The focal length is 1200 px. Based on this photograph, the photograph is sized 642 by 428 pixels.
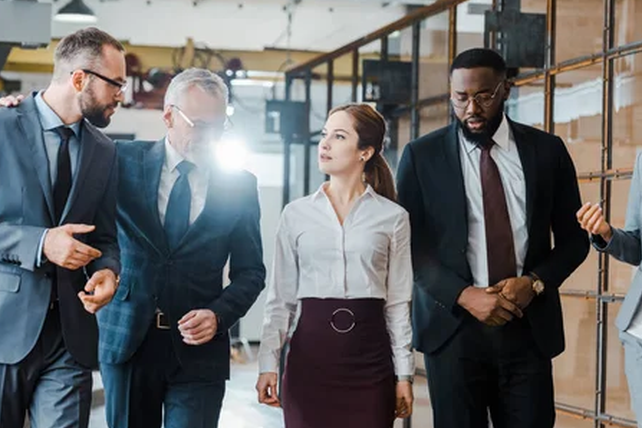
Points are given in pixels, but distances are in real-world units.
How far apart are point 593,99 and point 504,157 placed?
1.40 metres

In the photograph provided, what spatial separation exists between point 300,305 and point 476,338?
52cm

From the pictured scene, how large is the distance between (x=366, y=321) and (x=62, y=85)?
3.45 feet

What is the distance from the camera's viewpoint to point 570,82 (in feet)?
16.6

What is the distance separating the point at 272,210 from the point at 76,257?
1345 centimetres

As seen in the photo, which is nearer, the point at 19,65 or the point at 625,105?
the point at 625,105

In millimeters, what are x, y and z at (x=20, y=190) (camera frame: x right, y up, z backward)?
(-771, 61, -3087)

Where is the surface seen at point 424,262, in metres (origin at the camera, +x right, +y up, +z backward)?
(0.31, -0.14, -3.55)

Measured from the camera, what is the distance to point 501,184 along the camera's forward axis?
11.7ft

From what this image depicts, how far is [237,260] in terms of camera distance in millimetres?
3555

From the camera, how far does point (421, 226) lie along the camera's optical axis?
362 cm

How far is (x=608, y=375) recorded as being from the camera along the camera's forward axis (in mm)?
4736

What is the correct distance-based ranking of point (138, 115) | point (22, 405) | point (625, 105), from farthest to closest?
point (138, 115) > point (625, 105) > point (22, 405)

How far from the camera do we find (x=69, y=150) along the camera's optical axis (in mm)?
3200

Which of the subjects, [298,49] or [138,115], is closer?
[298,49]

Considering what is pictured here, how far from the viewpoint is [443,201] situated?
3.55m

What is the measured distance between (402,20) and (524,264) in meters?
3.90

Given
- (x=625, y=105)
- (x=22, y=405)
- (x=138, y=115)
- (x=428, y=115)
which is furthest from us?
(x=138, y=115)

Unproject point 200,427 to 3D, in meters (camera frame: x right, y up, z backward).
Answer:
(-0.34, -0.60, -3.35)

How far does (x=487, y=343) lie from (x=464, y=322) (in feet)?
0.30

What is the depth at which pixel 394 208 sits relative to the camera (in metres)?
3.48

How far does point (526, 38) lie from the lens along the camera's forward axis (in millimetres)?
5390

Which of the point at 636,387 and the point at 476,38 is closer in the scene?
the point at 636,387
